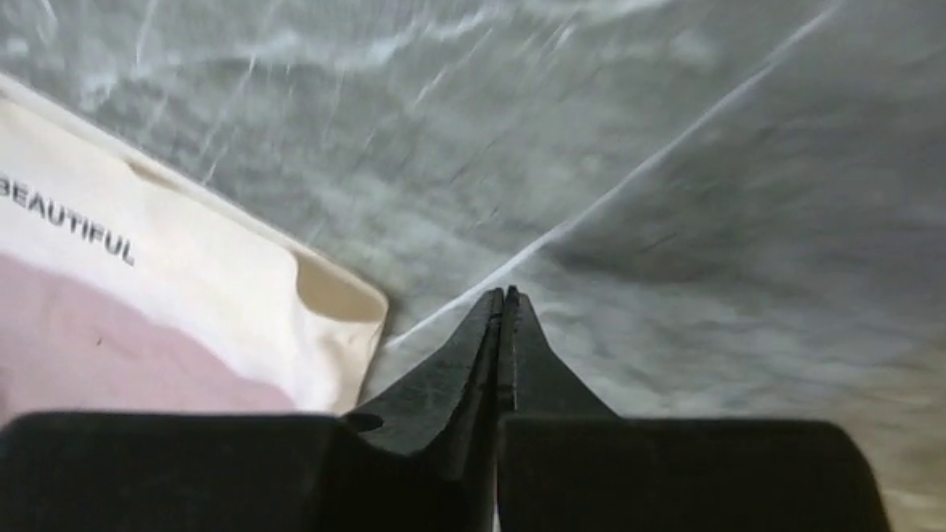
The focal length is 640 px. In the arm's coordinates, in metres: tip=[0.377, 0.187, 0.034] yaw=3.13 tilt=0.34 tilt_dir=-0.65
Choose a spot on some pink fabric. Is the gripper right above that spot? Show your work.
Pink fabric: at (76, 347)
Spot straight below the gripper: (527, 253)
Gap right in the picture ≈ -0.199 m
Gap up in the picture ≈ -0.096 m
Picture right, in the arm's axes = (cos(yaw), sin(yaw)) = (cos(3.13), sin(3.13)) = (-1.000, 0.012)
Picture up, in the arm's axes = (-sin(yaw), cos(yaw)) = (-0.012, -1.000)
Move = gap right × picture right + gap up × picture up = -0.199 × (-1.000, 0.012) + (-0.096) × (-0.012, -1.000) = (0.200, 0.094) m
Target = tip + move = (0.377, 0.187) + (0.200, 0.094) = (0.577, 0.281) m
Length of the move = √(0.200² + 0.094²) = 0.221 m
Lined up (within 0.02 m)? 0.221 ≥ 0.02, so no
